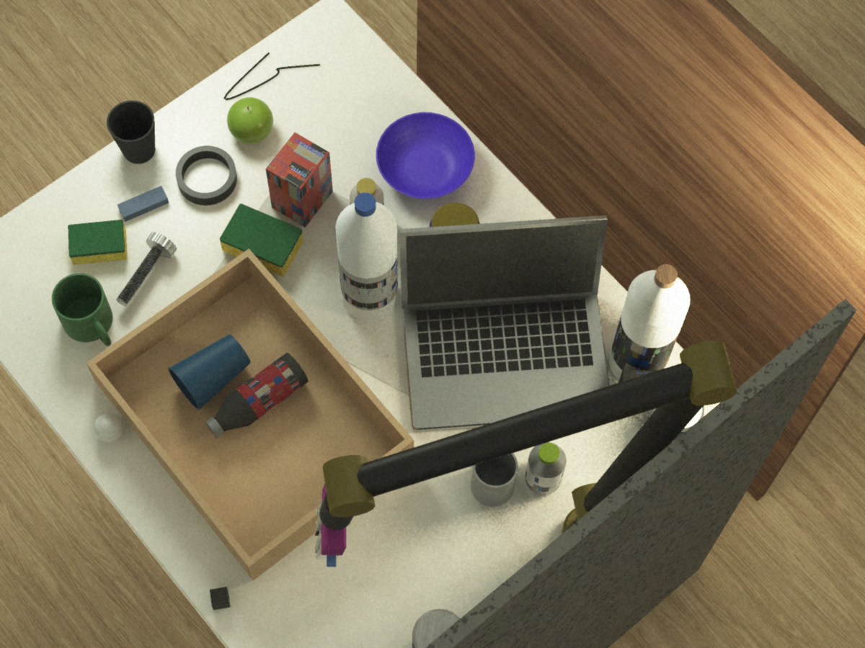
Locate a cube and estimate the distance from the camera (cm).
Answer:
(220, 598), 236.4 cm

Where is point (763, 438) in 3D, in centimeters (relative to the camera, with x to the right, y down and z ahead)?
(47.6, 16.4, 238.2)

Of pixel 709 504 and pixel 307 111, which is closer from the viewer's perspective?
pixel 709 504

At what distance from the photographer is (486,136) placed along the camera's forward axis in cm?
320.5

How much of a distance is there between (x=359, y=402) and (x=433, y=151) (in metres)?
0.452

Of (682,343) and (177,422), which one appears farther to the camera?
(682,343)

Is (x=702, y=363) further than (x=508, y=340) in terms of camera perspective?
No

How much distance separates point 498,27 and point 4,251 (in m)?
0.917

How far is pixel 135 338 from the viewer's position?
8.127 ft

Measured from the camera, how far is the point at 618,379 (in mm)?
2533

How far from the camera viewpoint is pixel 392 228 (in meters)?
2.359

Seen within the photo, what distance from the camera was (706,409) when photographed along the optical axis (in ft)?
8.260

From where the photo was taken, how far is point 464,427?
8.174ft

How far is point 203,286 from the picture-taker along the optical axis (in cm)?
250.4

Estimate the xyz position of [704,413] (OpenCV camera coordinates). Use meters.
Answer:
(0.413, 0.136, 2.515)

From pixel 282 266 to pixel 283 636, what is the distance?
22.51 inches

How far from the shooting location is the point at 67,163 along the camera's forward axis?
11.562 ft

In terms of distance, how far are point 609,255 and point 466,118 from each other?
0.408 metres
